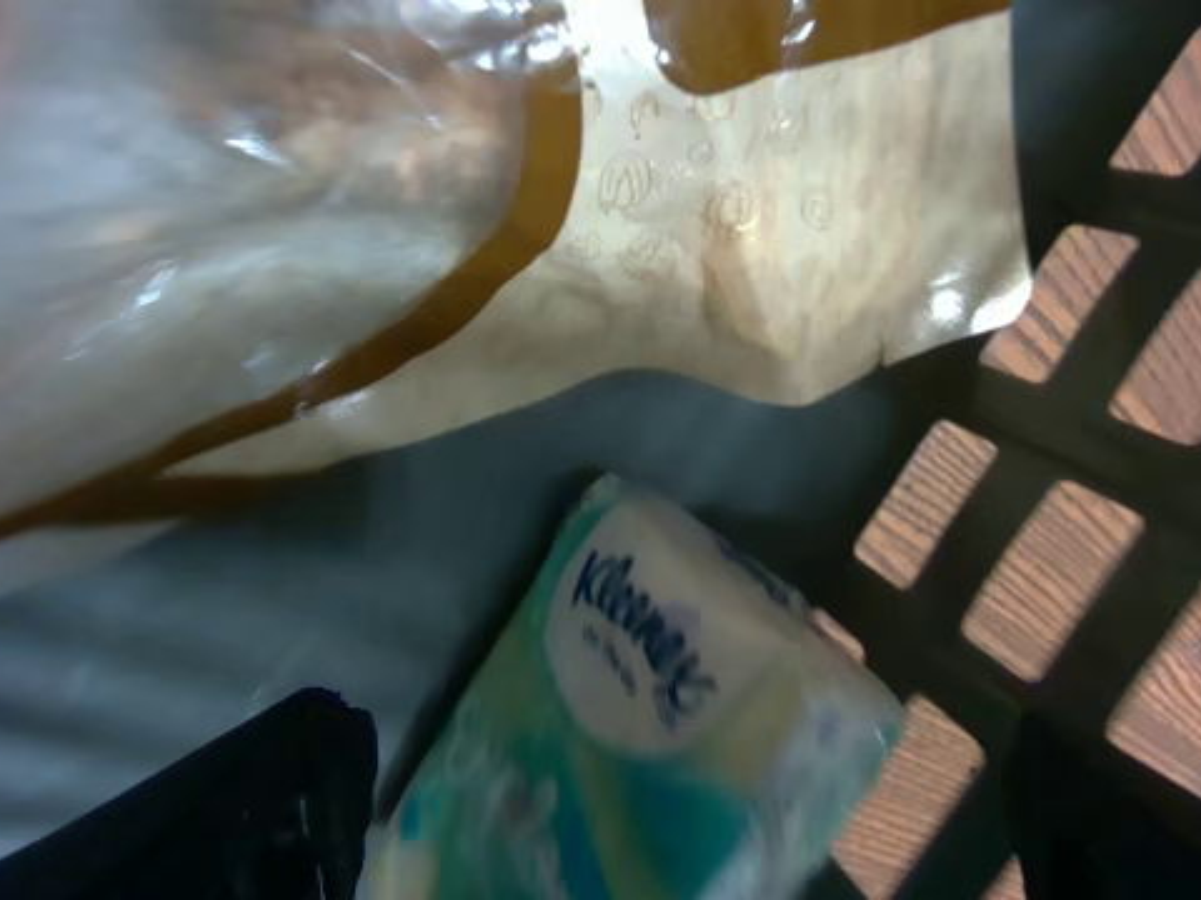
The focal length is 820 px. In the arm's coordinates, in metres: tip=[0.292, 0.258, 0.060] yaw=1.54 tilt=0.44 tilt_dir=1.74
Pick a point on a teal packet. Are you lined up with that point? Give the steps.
Teal packet: at (649, 766)
Spot straight below the gripper: (666, 723)
Offset right in the image ≈ -0.002 m
Offset up in the image ≈ -0.006 m
Image right, in the arm's axes = (cos(yaw), sin(yaw)) = (cos(1.54), sin(1.54)) = (0.031, 1.000)
Image up, in the arm's axes = (-sin(yaw), cos(yaw)) = (-1.000, 0.031)
Move = offset right × image right + offset up × image up = -0.002 × (0.031, 1.000) + (-0.006) × (-1.000, 0.031) = (0.006, -0.002) m
Target = tip + move = (0.292, 0.258) + (0.006, -0.002) = (0.298, 0.256) m
Distance to move = √(0.006² + (-0.002)²) = 0.006 m
Lined up (within 0.02 m)? 0.006 < 0.02, so yes
